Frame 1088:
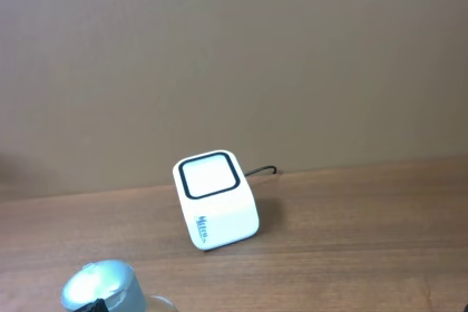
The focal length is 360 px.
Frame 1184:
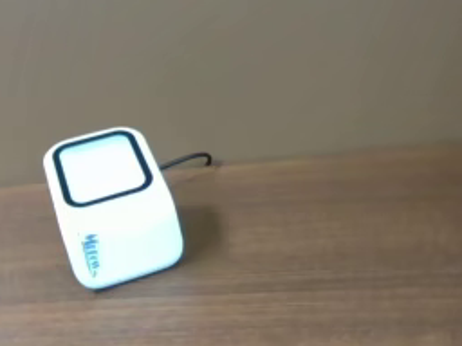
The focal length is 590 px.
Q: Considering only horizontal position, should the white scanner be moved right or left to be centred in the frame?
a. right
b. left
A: a
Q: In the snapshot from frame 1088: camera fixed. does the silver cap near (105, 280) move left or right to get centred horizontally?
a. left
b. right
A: b
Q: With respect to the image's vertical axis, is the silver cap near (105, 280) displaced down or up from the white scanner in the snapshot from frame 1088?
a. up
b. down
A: b
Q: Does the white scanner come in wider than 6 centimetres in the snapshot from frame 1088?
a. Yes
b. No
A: a
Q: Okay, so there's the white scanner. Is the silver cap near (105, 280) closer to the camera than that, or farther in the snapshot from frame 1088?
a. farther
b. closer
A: b
